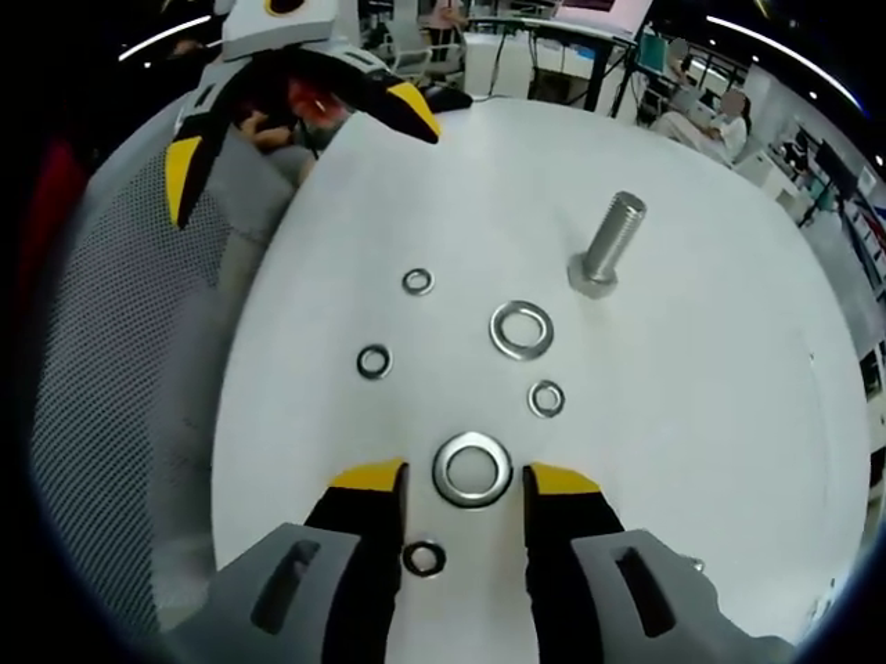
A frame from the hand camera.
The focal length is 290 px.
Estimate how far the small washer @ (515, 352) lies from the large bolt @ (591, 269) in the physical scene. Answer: 0.069 meters
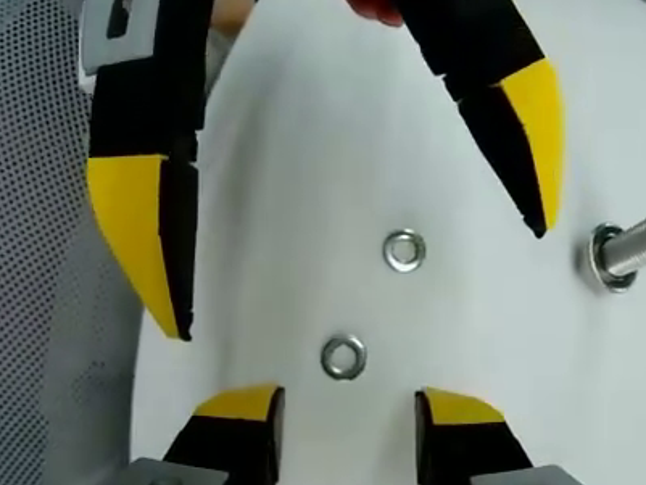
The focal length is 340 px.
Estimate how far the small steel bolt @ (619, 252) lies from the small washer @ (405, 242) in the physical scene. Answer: 0.104 meters
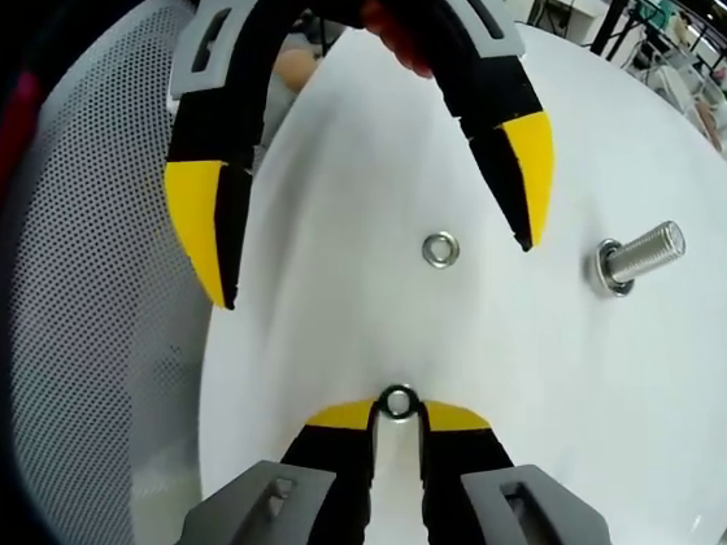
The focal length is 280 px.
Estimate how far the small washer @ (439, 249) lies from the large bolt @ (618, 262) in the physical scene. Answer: 0.103 meters
